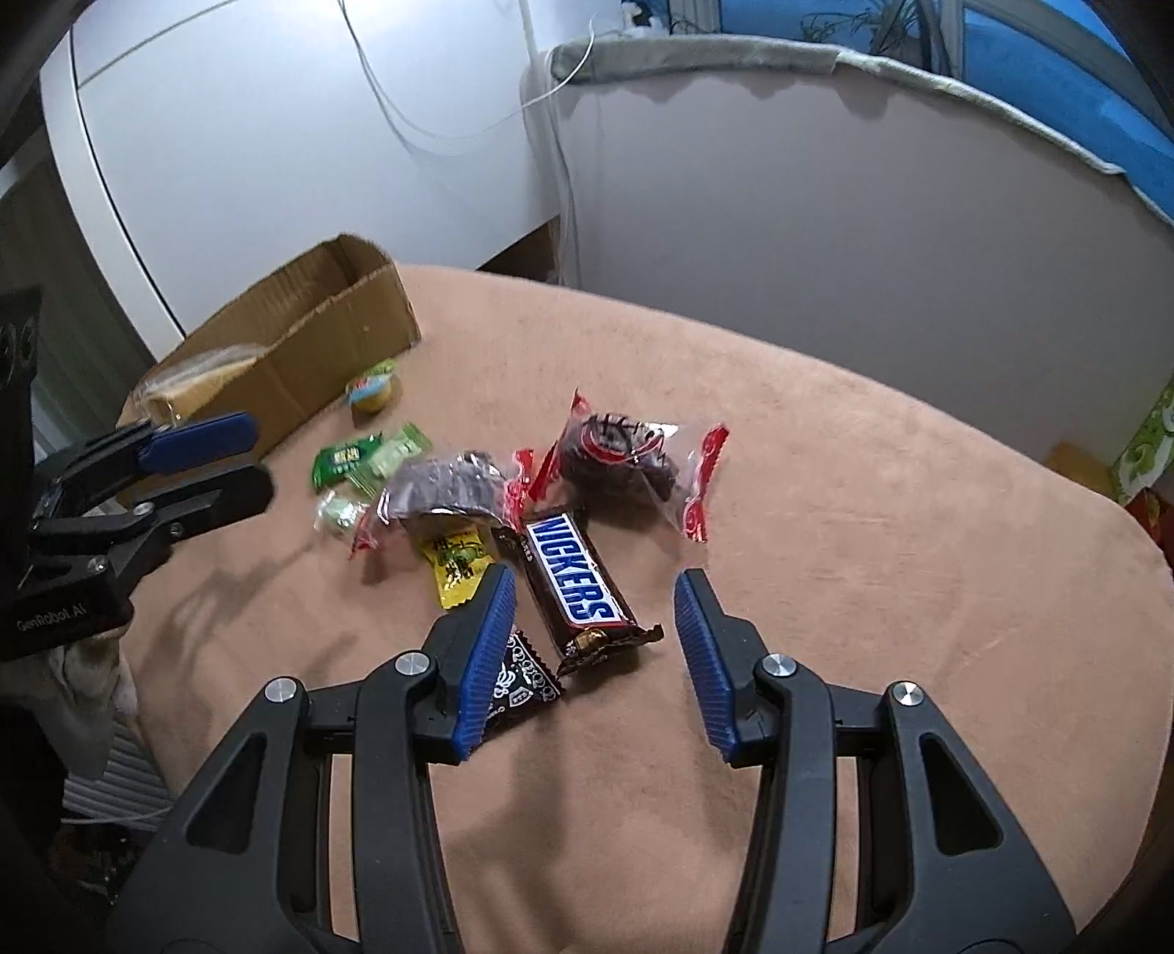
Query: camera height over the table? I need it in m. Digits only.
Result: 0.163
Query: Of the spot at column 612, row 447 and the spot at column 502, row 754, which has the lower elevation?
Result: spot at column 502, row 754
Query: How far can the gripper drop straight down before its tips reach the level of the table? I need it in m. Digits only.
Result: 0.040
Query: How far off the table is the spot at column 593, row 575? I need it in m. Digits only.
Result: 0.018
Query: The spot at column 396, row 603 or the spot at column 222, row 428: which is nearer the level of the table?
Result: spot at column 396, row 603
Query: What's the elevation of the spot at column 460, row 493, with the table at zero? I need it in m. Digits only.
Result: 0.027
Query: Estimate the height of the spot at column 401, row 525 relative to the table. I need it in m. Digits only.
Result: 0.020
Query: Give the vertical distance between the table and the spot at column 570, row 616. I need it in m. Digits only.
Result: 0.019
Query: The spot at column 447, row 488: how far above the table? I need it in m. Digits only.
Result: 0.028
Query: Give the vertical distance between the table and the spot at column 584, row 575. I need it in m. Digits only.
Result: 0.018
